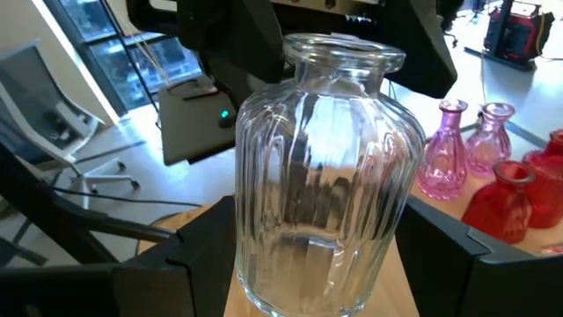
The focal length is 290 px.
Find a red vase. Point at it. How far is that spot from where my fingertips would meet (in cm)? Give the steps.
Where the fingertips would meet: at (314, 207), depth ≈ 10.9 cm
Red vase: at (499, 210), depth ≈ 32.9 cm
Ahead = object depth − fingertip depth = 32.9 − 10.9 = 22.0 cm
Right of the fingertips ≈ 23.6 cm
Down from the fingertips ≈ 4.1 cm
Straight-line distance = √(ahead² + right² + down²) = √(22.0² + 23.6² + 4.1²) = 32.5 cm
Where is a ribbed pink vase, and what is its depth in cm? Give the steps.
Pixel: (441, 180)
Edges: (435, 197), (464, 102)
Apparent size = √((464 − 435)² + (197 − 102)²) = 99 px
Actual size ≈ 14.5 cm
Depth = focal length × actual size / apparent size = 290 × 14.5 / 99 = 42.5 cm
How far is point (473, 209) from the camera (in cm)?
35.6
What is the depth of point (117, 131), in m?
3.147
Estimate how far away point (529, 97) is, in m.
2.229
